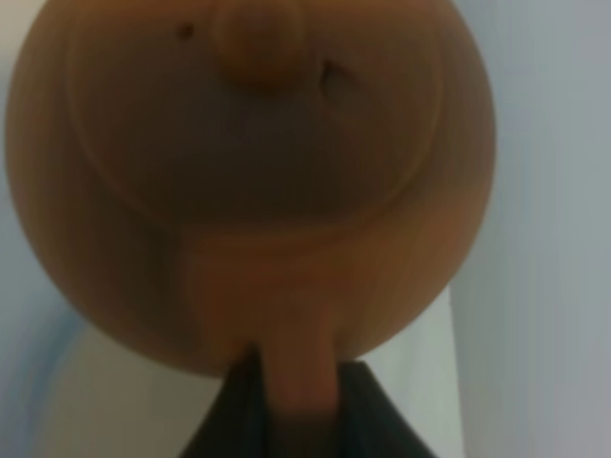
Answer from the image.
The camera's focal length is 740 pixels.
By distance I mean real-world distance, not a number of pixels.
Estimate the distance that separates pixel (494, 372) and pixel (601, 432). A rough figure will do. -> ~6 centimeters.
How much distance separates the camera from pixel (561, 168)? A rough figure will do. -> ~35 centimeters.
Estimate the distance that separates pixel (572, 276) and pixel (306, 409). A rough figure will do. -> ~29 centimeters.
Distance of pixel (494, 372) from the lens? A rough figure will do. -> ~40 centimeters.
